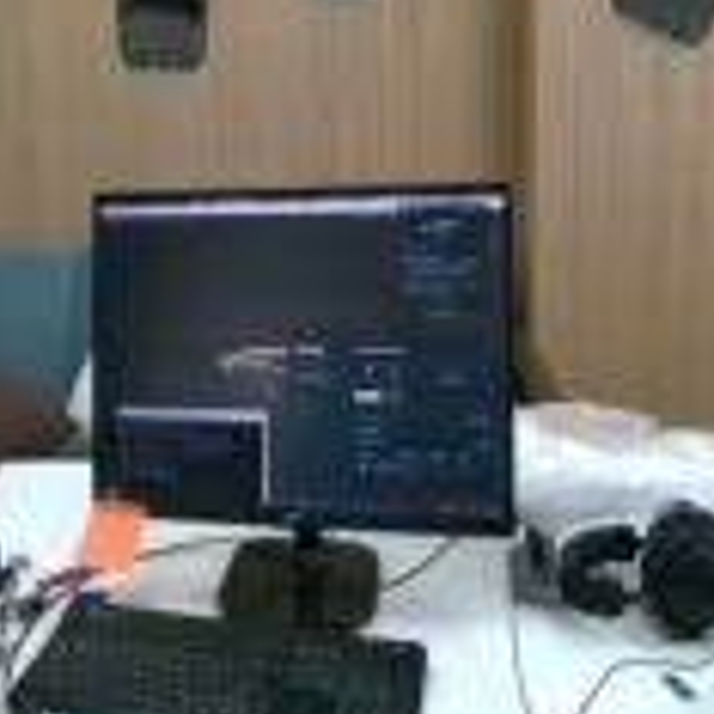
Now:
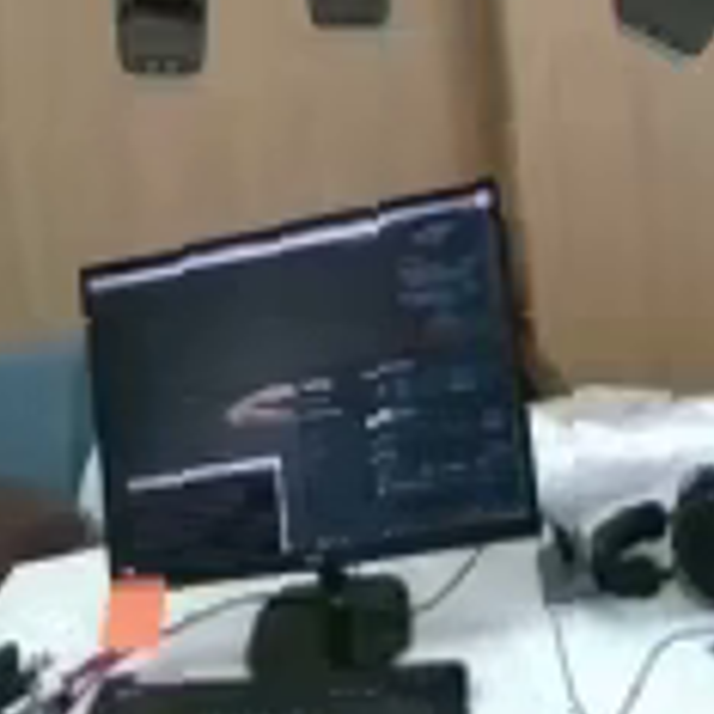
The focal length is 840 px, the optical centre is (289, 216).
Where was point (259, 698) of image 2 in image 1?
[223, 641]
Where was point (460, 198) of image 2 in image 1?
[471, 196]
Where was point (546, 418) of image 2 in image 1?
[531, 423]
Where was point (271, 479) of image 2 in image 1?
[258, 433]
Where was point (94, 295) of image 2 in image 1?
[104, 221]
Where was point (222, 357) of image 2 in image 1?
[223, 306]
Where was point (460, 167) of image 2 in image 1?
[478, 150]
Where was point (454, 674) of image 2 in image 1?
[414, 654]
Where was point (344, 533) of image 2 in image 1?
[324, 498]
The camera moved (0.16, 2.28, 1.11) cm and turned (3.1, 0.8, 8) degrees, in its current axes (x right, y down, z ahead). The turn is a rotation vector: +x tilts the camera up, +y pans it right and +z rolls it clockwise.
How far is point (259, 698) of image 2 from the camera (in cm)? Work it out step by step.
Same point in image 1: (223, 641)
Lens distortion: small, but non-square pixels can throw off triangulation
Depth by eye ≈ 94.6 cm
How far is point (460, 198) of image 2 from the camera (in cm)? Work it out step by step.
Same point in image 1: (471, 196)
Lens distortion: small
Without the rotation = (471, 196) rotated by (-3.1, -0.8, -8) degrees = (457, 217)
Disparity in y = 217 - 198 = 19 px
Pixels from centre = 217 - 216 = 1 px
Depth = (focal length * move down - pixels from centre * move ahead) / disparity = (840 * 2.28 - 1 * 1.11) / 19 = (1915.2 - 1.11) / 19 = 1914.09 / 19 = 100.7 cm
